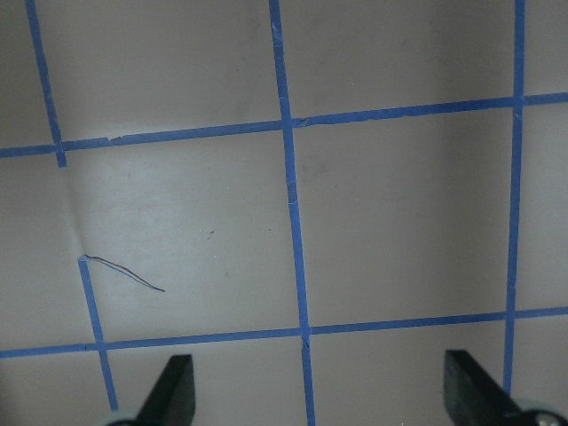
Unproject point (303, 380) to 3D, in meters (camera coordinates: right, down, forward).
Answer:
(0.017, 0.208, 0.500)

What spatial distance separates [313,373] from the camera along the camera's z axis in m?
0.50

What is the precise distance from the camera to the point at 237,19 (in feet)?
1.34

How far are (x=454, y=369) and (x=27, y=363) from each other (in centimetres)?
54.1

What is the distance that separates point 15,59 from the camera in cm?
41.8

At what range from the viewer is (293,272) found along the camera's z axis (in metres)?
0.47

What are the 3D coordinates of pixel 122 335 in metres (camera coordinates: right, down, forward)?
(-0.199, 0.150, 0.490)

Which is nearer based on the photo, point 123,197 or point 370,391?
point 123,197

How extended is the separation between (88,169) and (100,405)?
11.73 inches

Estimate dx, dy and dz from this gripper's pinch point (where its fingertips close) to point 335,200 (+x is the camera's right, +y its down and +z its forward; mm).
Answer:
(39, -71, 289)

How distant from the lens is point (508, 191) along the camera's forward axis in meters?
0.44

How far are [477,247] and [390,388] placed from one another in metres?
0.20

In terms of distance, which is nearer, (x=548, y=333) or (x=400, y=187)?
(x=400, y=187)

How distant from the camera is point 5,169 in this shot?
1.461ft

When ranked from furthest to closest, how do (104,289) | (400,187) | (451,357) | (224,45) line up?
(104,289)
(400,187)
(224,45)
(451,357)

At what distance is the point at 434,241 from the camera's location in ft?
1.50

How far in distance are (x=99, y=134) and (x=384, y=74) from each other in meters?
0.30

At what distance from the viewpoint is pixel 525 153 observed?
0.43m

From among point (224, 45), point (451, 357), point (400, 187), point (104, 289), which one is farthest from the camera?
point (104, 289)

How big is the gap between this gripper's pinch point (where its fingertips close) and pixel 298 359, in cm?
35.5

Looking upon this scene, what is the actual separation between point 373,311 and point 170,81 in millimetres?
339

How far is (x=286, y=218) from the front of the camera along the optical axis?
454mm

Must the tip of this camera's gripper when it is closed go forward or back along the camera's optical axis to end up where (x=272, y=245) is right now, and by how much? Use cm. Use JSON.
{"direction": "forward", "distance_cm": 30.1}

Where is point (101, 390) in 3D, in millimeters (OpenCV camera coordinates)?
(-233, 225, 508)

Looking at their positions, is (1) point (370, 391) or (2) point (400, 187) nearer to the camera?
(2) point (400, 187)

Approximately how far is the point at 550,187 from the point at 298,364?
34.7 cm

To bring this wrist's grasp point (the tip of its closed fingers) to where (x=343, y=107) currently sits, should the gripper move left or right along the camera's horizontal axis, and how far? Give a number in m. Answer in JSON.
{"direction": "right", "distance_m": 0.045}
